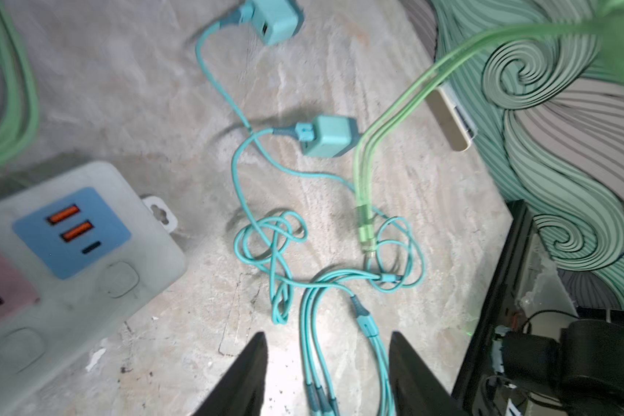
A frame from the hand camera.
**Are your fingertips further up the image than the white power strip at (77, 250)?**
No.

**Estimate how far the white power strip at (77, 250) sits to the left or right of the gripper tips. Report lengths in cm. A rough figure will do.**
Something like 13 centimeters left.

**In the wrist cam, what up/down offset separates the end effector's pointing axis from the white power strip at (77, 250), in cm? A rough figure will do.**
Move 1 centimeter up.

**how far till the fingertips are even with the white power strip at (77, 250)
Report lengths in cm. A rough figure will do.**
Roughly 4 centimeters ahead of the tips.

